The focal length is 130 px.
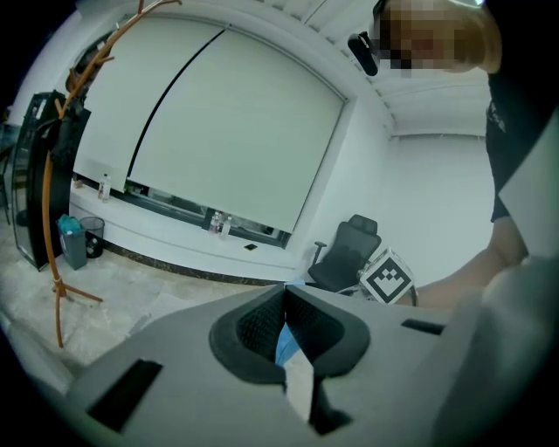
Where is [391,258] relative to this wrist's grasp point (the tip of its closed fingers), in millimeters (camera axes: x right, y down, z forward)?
(158, 5, 51)

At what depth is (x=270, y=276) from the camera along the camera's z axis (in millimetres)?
1305

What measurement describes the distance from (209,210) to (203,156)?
18.80 inches

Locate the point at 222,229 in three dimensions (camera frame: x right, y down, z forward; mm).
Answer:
(-526, 79, 1104)

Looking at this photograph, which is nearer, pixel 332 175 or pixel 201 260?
pixel 201 260

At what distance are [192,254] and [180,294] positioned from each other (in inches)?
12.91

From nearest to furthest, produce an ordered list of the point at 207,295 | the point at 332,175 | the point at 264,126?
the point at 207,295, the point at 264,126, the point at 332,175

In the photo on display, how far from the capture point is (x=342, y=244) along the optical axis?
4.745 ft

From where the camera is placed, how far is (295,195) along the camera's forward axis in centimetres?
139.9

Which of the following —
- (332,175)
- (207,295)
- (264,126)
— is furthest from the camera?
(332,175)

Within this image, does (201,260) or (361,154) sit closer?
(201,260)

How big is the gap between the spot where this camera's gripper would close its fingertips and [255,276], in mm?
1257

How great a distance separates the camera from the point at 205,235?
3.561 ft

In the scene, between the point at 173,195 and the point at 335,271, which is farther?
the point at 335,271

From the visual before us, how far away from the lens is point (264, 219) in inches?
52.06

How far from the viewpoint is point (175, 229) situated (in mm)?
929

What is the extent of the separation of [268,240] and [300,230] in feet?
1.329

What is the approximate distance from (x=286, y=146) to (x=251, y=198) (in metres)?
0.626

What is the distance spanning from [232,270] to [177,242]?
0.526 meters

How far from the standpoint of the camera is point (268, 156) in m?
1.171

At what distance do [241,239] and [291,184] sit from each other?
0.774 meters

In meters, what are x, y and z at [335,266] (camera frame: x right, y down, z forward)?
(0.621, 0.536, 1.410)

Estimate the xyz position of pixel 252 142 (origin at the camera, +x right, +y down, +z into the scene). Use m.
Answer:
(-0.262, -0.702, 1.077)

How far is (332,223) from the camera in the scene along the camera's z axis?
145.5 centimetres

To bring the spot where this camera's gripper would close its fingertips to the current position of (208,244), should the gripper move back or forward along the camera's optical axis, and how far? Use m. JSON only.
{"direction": "forward", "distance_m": 0.886}

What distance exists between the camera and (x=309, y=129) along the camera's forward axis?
125.0 cm

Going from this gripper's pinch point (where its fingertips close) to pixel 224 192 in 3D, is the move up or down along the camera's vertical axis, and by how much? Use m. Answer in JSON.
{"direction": "up", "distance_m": 0.300}
